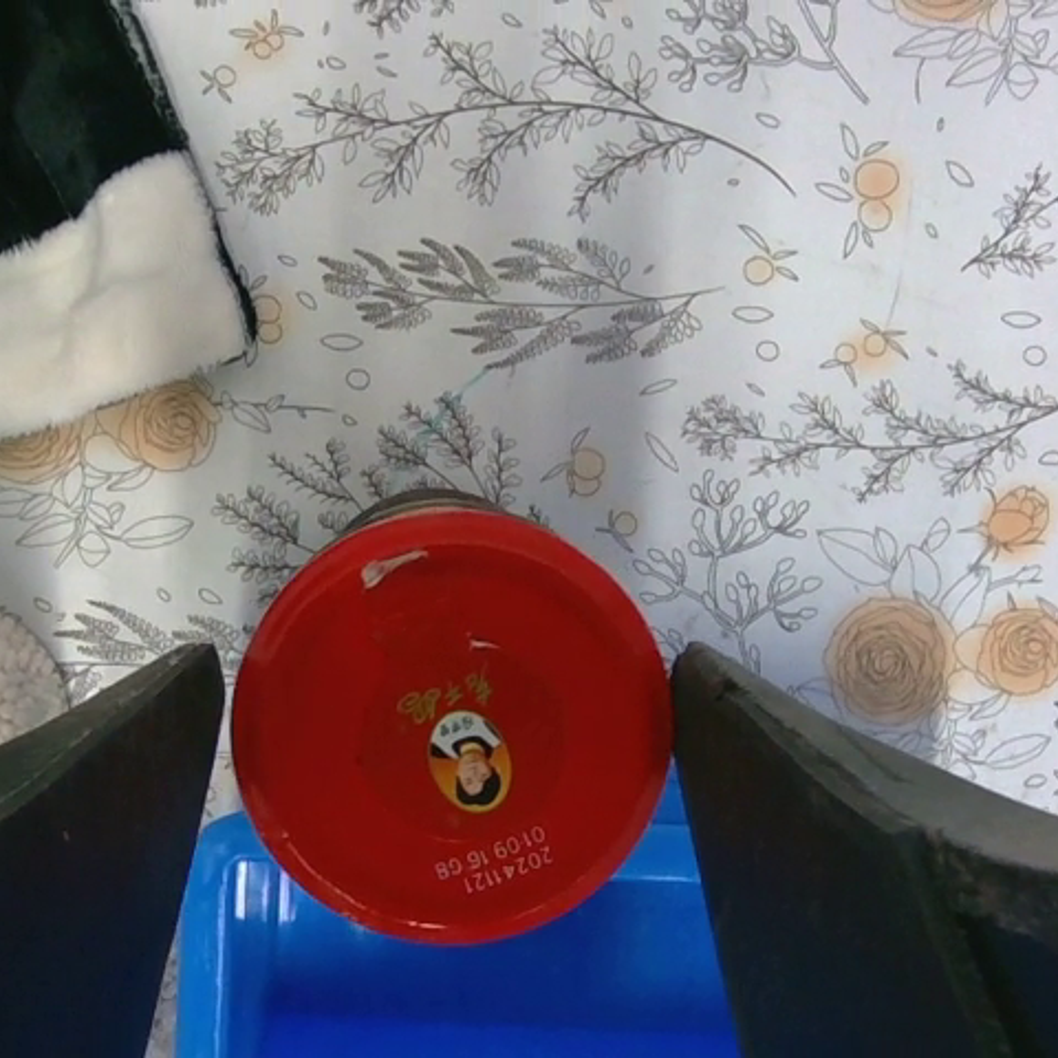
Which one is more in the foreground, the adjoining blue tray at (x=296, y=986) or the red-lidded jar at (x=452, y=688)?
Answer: red-lidded jar
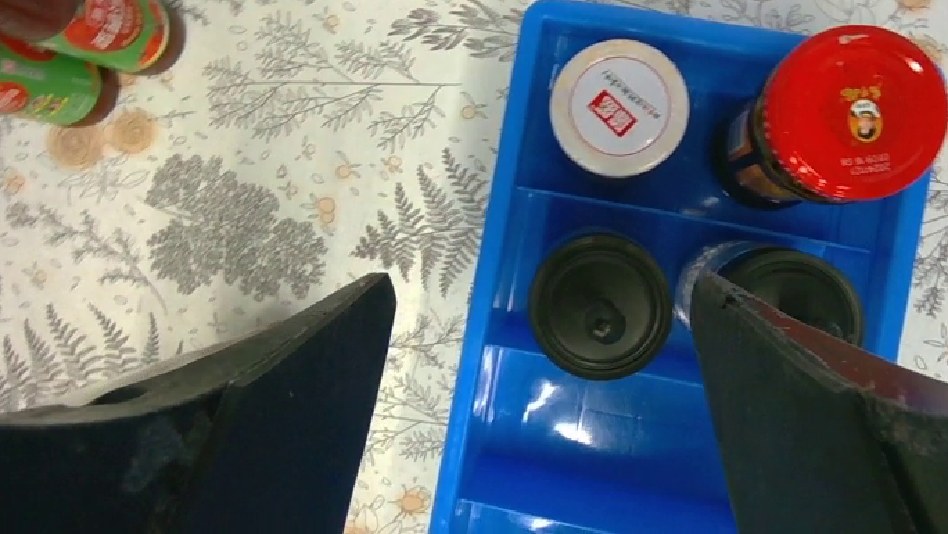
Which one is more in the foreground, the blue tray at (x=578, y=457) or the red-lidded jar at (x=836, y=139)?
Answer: red-lidded jar
